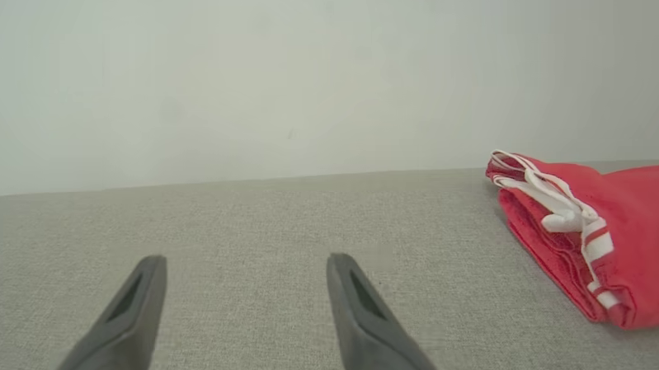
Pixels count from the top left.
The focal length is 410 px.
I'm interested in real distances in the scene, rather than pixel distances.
The spot at (237, 297) lies at a distance from the spot at (186, 306) of about 3 centimeters.
The spot at (223, 153) lies at a distance from the spot at (121, 220) of about 25 centimeters.
The spot at (274, 124) lies at a distance from the spot at (176, 174) of about 17 centimeters.
Weighing the spot at (237, 297) against the spot at (286, 165) for camera distance, the nearer is the spot at (237, 297).
